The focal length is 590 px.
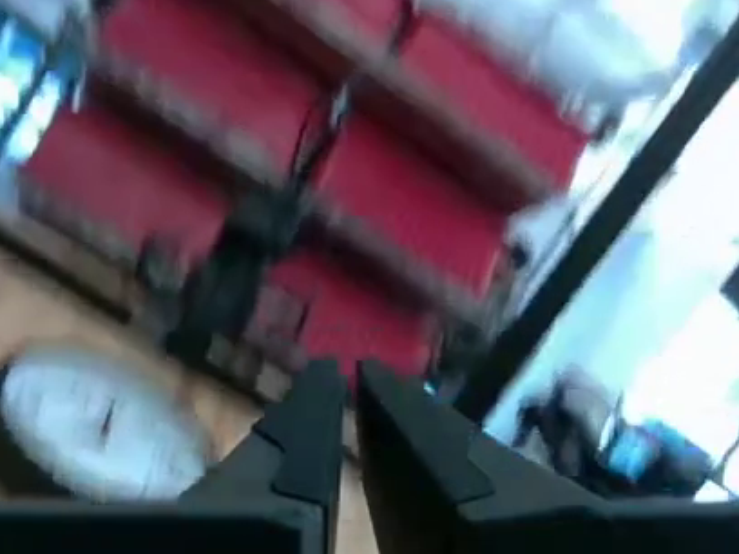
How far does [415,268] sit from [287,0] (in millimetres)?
652

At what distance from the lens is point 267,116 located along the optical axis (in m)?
1.313

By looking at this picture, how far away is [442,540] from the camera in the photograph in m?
0.061

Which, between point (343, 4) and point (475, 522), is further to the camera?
point (343, 4)

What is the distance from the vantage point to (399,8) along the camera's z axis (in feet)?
4.402

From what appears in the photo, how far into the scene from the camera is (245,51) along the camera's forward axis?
1.319 meters

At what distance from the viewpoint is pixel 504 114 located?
1.402 meters

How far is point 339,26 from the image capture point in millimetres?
1306

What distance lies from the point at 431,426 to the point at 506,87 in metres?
1.450

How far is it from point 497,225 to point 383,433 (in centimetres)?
144.6

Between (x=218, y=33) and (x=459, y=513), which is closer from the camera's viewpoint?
(x=459, y=513)

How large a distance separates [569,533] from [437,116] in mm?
1376

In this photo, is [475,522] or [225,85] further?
[225,85]

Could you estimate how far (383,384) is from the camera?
0.092 m

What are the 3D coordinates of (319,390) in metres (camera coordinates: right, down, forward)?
(-0.008, 0.017, 0.089)

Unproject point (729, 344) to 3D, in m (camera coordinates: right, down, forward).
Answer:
(1.843, 0.354, 3.252)

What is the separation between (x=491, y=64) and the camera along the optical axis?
1.406m

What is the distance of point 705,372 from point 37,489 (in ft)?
11.332

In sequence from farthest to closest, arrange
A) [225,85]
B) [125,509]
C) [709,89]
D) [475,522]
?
[225,85], [709,89], [475,522], [125,509]

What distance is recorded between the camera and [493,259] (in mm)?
1440

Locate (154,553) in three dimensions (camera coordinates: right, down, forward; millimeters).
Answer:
(-13, 17, 34)

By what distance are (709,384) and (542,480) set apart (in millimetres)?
3645

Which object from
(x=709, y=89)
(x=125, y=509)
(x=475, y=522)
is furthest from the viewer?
(x=709, y=89)
